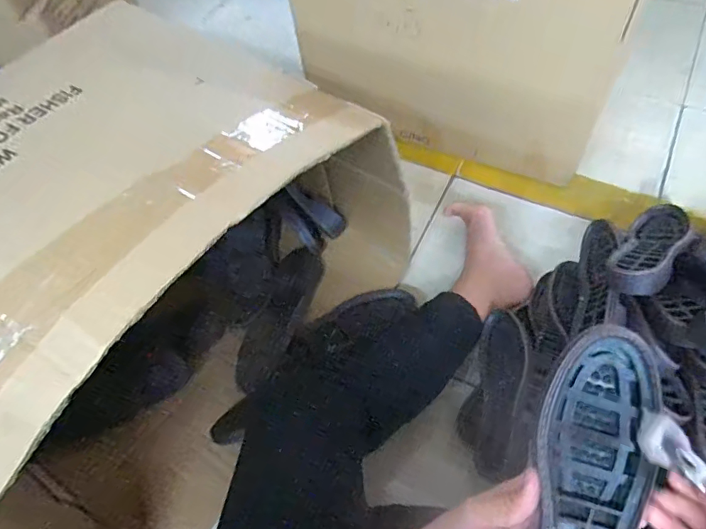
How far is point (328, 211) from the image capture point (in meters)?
0.92

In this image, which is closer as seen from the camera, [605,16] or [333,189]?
[605,16]

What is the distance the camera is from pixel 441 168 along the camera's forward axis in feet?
3.47

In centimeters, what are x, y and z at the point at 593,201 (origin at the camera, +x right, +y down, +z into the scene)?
(45.2, -11.9, 89.5)

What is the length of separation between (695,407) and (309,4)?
864 millimetres

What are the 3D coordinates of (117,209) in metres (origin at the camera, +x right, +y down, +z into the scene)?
(-0.214, -0.051, 0.495)

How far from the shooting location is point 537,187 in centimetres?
97.7

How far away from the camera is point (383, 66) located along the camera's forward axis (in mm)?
923

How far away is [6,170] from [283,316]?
462mm

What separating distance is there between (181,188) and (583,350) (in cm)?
38.1

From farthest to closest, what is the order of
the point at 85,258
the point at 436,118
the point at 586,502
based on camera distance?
the point at 436,118, the point at 85,258, the point at 586,502

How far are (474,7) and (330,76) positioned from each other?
1.055ft

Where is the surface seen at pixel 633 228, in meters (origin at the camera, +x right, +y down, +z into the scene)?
(0.450, -0.057, 0.756)

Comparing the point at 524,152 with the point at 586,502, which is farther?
the point at 524,152

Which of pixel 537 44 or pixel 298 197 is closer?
pixel 537 44

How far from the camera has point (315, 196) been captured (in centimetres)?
90.1

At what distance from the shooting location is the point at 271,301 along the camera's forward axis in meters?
0.91

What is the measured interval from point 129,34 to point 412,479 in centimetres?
81.9

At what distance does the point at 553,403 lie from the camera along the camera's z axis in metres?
0.34

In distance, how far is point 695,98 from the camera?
1090 mm

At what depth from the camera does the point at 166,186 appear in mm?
499

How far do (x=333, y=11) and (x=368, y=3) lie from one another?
0.248ft

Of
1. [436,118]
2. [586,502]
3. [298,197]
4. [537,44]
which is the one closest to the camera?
[586,502]
